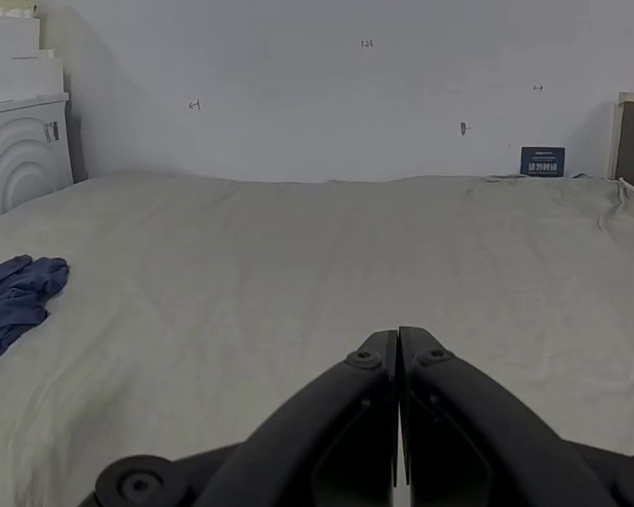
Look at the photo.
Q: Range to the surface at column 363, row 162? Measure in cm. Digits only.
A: 124.1
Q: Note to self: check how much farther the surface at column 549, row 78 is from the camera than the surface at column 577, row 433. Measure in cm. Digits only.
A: 69.7
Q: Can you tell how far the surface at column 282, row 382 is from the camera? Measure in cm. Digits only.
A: 42.3
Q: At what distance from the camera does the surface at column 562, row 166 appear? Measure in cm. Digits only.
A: 110.2
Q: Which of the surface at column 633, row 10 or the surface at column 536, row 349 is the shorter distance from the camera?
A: surface at column 536, row 349
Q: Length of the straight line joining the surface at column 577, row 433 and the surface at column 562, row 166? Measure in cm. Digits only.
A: 114.6
